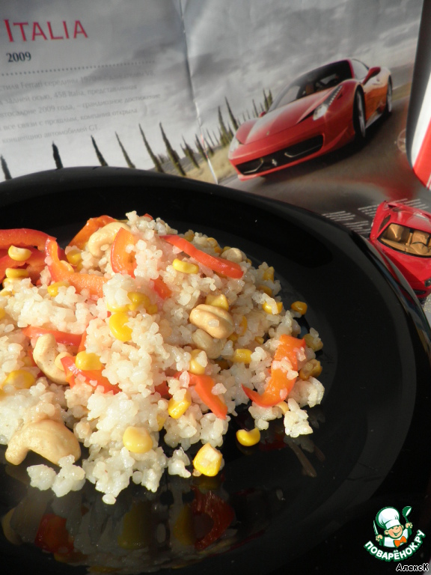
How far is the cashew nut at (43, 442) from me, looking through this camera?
around 19 cm
